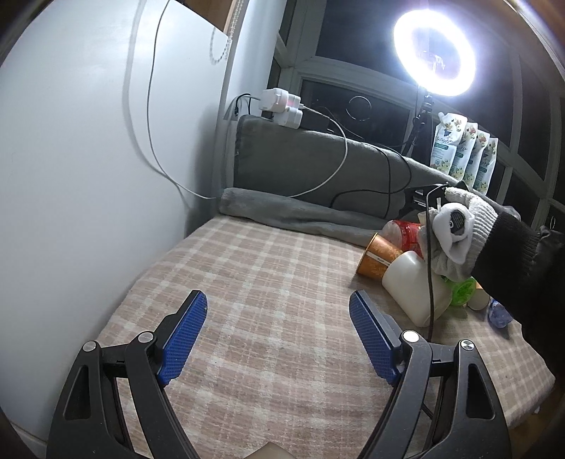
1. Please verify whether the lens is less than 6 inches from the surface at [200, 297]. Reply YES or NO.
YES
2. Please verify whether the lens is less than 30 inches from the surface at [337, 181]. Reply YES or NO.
YES
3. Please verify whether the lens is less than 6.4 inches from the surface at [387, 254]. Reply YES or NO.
NO
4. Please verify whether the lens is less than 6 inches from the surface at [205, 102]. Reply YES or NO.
NO
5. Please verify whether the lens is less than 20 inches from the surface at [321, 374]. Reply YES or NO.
YES
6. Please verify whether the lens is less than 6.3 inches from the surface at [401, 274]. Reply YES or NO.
NO
